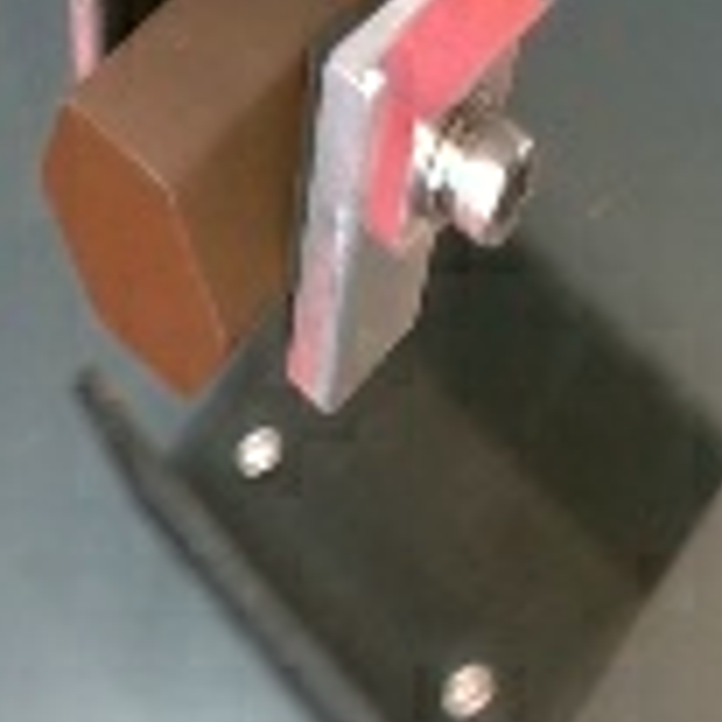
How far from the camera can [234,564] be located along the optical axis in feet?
0.841

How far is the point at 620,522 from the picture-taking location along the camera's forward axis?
302 mm

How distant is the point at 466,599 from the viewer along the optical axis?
30.3cm

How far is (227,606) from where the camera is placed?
0.989ft

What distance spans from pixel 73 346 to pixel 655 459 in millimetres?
169

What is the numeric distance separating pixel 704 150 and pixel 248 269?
0.246 m

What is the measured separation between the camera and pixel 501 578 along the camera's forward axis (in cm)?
30.4

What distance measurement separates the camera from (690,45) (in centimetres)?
35.9

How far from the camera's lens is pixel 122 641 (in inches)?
12.12

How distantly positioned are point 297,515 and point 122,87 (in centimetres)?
19.2

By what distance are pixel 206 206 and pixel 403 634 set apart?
0.190 meters

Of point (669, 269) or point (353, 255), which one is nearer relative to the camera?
point (353, 255)

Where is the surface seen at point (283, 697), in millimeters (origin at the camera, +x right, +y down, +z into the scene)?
(-22, 70, 303)

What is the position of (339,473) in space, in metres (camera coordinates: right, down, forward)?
(-0.007, 0.024, 0.314)

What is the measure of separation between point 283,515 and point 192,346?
0.584ft

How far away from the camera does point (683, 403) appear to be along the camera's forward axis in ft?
0.939

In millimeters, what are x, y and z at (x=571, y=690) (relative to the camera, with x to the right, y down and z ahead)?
(54, 65, 296)

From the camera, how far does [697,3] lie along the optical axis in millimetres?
363

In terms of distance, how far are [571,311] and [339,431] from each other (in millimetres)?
68
